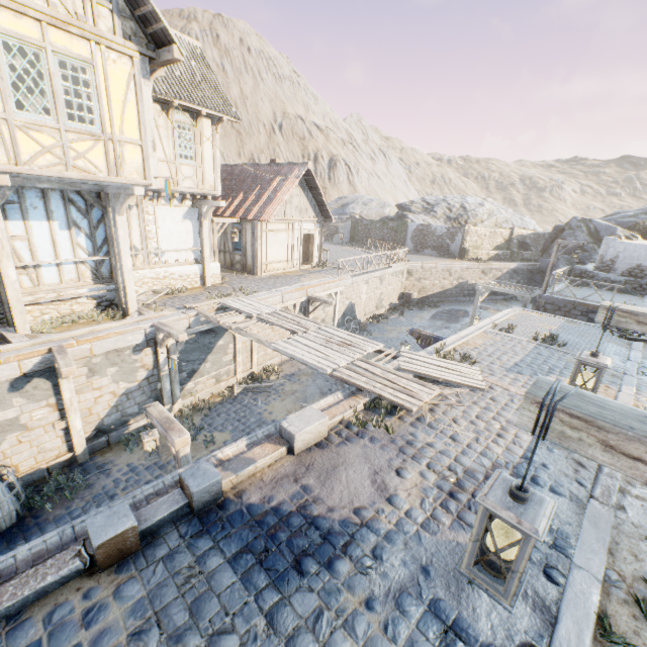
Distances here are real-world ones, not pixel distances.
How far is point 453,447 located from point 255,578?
147 inches

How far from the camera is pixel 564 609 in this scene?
3.30 meters

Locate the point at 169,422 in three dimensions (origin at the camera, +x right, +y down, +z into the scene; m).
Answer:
(-2.71, 1.73, 5.68)

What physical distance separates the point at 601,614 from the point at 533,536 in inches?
133

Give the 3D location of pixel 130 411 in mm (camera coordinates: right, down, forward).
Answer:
(-5948, 2732, 9992)

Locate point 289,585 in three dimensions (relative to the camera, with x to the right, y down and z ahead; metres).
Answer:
(-0.36, 2.75, 3.39)

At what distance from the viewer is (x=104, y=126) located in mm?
7680

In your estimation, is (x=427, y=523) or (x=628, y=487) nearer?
(x=427, y=523)

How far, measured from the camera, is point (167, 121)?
11719mm

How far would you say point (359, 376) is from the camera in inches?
284

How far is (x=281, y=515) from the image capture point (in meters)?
4.16

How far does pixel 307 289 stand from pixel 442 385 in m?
9.41

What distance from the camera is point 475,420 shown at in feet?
21.1

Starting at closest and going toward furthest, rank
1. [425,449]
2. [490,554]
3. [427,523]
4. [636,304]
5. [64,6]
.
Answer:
[490,554], [427,523], [425,449], [64,6], [636,304]

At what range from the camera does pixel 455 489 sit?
4.74 m

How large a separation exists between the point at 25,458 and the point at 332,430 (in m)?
8.00

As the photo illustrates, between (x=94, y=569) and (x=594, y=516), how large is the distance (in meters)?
6.18

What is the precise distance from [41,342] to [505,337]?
1361 cm

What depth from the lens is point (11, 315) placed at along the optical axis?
8109 mm

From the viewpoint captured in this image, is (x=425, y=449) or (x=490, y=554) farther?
(x=425, y=449)

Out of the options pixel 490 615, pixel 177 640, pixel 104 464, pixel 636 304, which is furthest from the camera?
pixel 636 304

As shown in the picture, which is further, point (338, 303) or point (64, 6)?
point (338, 303)

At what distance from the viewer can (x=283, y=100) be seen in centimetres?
7738
